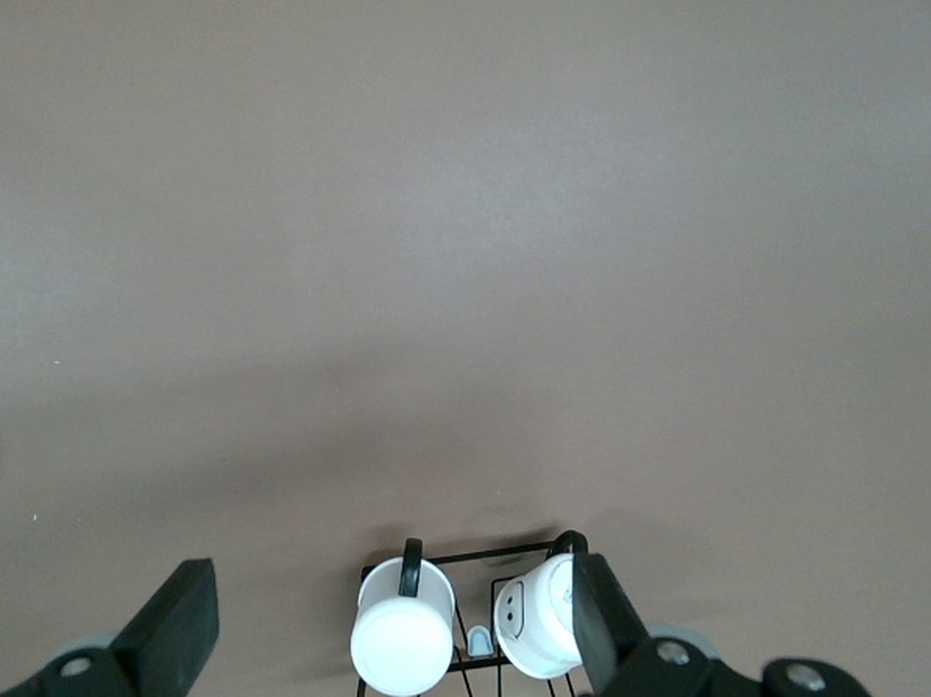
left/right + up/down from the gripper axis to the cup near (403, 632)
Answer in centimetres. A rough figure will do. Move 1 centimetre to the left and 22 centimetres down.
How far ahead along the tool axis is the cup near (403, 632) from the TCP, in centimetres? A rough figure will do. I'd say 32 centimetres.
